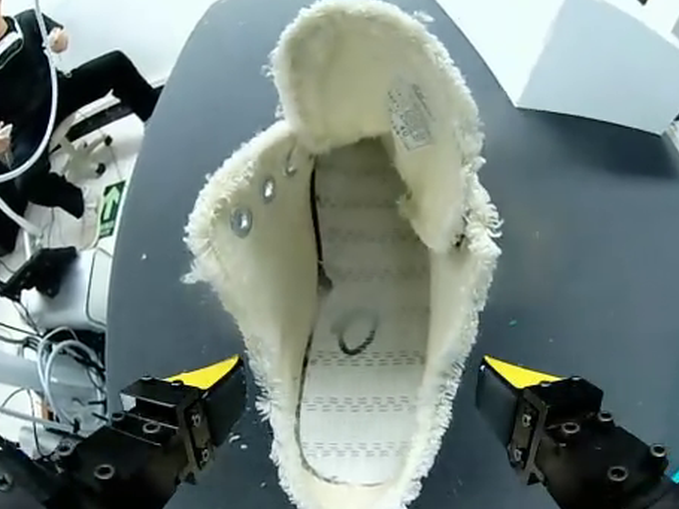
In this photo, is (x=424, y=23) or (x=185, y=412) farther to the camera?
(x=424, y=23)

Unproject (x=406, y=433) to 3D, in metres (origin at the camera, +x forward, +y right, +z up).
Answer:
(0.138, 0.032, -0.090)

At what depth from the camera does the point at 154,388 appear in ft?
0.239

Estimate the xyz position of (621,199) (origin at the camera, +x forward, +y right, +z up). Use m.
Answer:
(0.202, 0.260, 0.052)

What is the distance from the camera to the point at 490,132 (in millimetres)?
231

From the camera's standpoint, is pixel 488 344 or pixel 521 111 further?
pixel 521 111

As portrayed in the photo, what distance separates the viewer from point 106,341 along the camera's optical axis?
0.175 meters

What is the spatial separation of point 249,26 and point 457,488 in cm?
51.3

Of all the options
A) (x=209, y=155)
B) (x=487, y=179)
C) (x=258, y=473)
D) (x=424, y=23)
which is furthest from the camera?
(x=424, y=23)

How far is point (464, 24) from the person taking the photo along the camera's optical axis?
0.955ft

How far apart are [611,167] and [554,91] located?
0.312 ft

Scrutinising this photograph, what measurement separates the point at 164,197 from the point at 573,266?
31.2 cm

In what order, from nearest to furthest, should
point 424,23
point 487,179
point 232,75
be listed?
point 487,179 → point 232,75 → point 424,23

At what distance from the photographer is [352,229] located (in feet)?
0.619

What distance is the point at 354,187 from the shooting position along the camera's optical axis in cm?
20.1

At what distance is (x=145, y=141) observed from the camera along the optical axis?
249mm

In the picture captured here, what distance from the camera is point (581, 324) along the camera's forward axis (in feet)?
0.538

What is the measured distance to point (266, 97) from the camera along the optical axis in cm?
25.5

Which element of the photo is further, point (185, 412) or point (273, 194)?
point (273, 194)

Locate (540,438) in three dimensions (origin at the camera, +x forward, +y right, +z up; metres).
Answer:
(0.057, 0.050, -0.047)

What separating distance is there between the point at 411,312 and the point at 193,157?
206 mm

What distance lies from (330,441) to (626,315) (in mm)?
227

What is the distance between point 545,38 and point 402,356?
264mm
